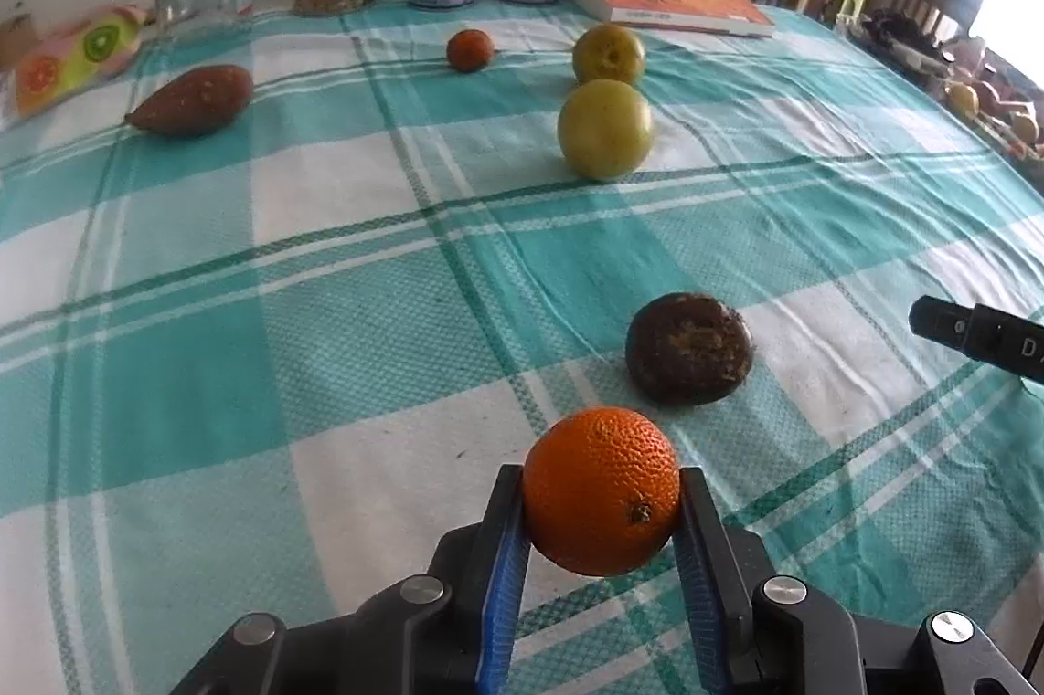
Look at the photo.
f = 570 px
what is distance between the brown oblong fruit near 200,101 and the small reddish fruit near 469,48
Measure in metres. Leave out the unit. 0.176
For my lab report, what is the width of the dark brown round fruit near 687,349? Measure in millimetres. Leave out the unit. 45
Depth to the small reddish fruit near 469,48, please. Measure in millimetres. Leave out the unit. 331
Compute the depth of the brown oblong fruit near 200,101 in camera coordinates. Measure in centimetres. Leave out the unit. 23.4
